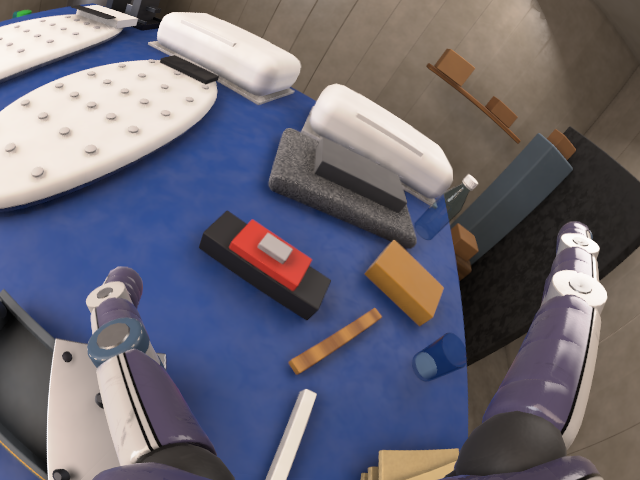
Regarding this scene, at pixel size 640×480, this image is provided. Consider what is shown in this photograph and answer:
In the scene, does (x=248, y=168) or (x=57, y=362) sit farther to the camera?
(x=248, y=168)

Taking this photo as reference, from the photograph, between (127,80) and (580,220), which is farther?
(580,220)

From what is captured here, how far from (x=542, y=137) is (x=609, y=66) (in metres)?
1.629

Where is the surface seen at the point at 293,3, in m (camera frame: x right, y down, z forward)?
(-0.229, -2.048, 2.068)

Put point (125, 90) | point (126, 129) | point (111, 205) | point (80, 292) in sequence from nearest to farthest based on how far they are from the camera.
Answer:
1. point (80, 292)
2. point (111, 205)
3. point (126, 129)
4. point (125, 90)

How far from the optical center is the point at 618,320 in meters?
1.147

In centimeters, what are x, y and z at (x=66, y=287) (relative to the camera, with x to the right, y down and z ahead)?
(-29.0, 5.4, 26.0)

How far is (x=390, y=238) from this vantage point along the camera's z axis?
2.010 ft

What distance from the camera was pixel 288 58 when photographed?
0.784m

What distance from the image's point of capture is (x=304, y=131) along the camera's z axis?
2.508ft

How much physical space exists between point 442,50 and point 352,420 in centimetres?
267.7

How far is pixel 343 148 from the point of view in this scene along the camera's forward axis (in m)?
0.654

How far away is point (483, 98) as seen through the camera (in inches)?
86.30

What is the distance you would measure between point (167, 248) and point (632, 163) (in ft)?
9.347

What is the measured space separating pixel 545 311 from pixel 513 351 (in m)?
2.444

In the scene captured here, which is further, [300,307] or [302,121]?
[302,121]

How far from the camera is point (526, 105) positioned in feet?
6.861

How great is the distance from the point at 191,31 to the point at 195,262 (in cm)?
73.8

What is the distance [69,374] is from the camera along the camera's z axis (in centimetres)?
18.0

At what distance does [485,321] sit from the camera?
156.9cm

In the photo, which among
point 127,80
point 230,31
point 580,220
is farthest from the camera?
point 580,220

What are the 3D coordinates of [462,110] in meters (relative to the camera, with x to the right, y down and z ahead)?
(1.261, -1.146, 2.317)

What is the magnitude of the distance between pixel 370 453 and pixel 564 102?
10.180 feet
